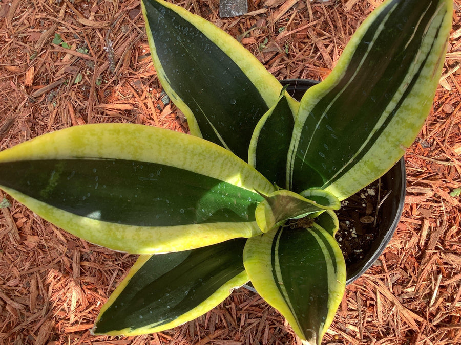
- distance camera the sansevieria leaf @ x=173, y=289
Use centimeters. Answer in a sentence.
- Along the camera's viewing axis, the sansevieria leaf @ x=173, y=289 is 29.6 cm out.
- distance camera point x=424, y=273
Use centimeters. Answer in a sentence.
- Along the camera's viewing axis, point x=424, y=273 is 49.2 cm out.
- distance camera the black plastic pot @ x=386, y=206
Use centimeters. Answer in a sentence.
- Along the camera's viewing axis, the black plastic pot @ x=386, y=206 is 40.6 cm out.
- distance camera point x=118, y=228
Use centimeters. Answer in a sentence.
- Along the camera's viewing axis, point x=118, y=228 is 25.1 cm out.
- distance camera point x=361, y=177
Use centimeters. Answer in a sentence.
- Along the camera's viewing axis, point x=361, y=177 is 29.4 cm out.
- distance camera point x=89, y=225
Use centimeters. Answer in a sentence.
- Along the camera's viewing axis, point x=89, y=225 is 24.5 cm out.
